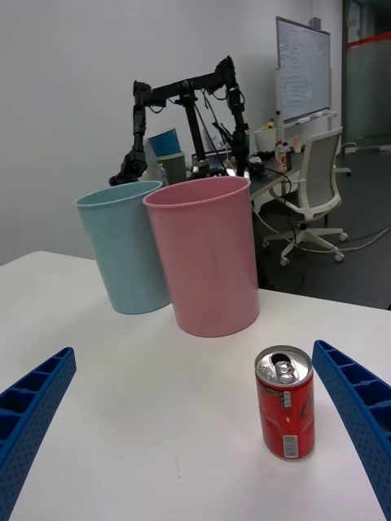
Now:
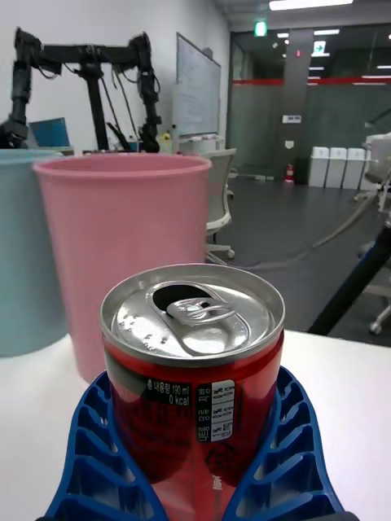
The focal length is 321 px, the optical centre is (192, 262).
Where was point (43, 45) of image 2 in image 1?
[152, 88]
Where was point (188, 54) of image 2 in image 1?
[290, 34]
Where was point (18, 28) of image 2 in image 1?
[135, 81]
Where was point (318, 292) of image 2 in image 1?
out of view
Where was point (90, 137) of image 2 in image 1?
hidden
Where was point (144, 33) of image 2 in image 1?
[228, 56]
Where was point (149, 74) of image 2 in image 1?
[235, 89]
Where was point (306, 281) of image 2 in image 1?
out of view
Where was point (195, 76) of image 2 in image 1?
[300, 54]
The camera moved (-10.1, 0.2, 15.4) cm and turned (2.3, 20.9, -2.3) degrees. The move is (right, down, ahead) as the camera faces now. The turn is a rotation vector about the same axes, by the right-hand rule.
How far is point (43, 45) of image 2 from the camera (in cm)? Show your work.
In image 1: (152, 88)
Lens distortion: too large to triangulate
Depth ≈ 76.1 cm
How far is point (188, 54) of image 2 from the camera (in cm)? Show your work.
In image 1: (290, 34)
Lens distortion: too large to triangulate
Depth ≈ 325.6 cm
